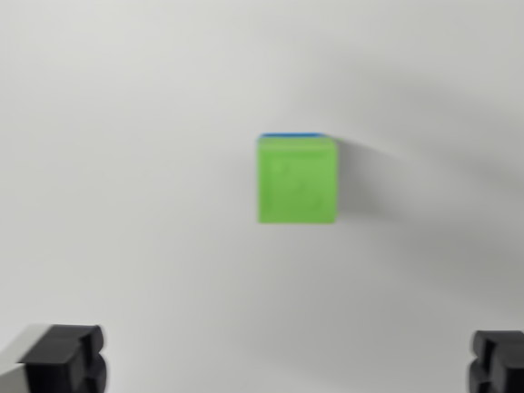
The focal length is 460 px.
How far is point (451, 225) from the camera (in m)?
0.42
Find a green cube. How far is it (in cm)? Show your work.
Pixel: (297, 162)
Endpoints: (258, 178), (336, 178)
Apparent span = 336 - 258 = 78 px
Actual span: about 5.2 cm
Distance from the camera = focal length * actual span / apparent span = 460 * 5.2 / 78 = 30.7 cm
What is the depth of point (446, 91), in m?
0.39
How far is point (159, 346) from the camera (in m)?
0.46
